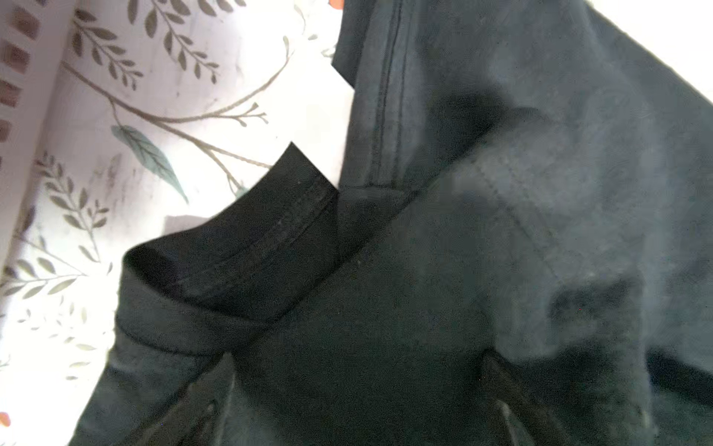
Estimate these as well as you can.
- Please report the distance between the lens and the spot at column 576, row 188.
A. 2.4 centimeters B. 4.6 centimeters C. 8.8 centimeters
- C
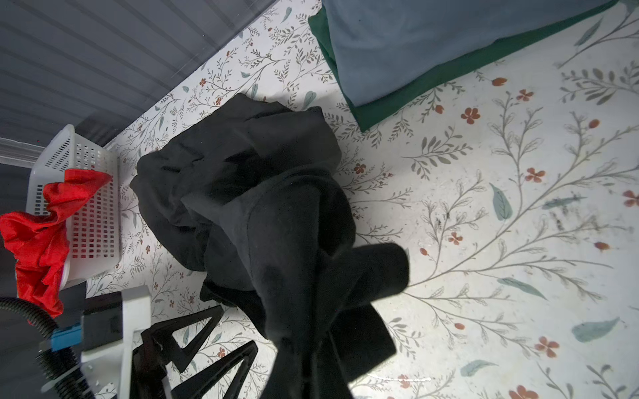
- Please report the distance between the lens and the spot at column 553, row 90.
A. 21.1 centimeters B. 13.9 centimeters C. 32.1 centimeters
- A
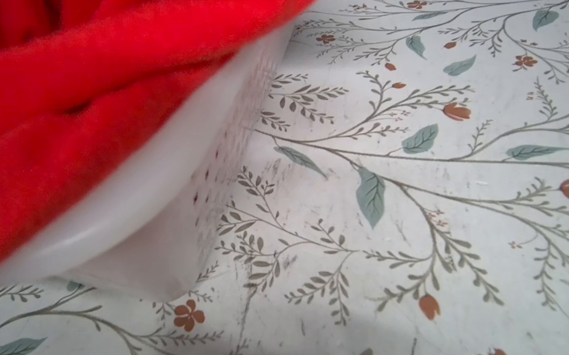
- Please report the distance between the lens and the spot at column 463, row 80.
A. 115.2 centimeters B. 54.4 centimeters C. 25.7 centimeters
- C
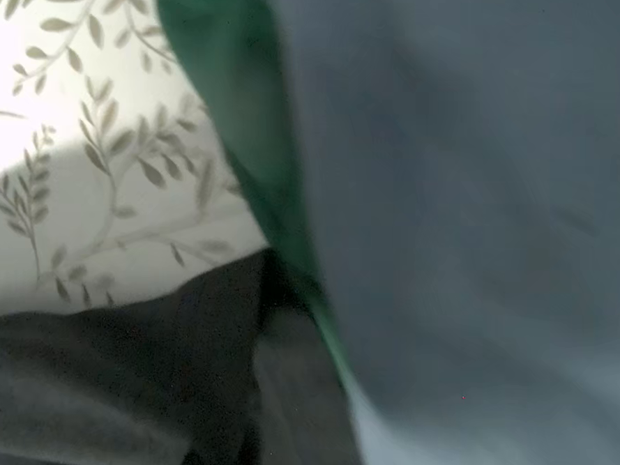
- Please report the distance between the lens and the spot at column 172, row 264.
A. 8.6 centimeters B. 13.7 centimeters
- B
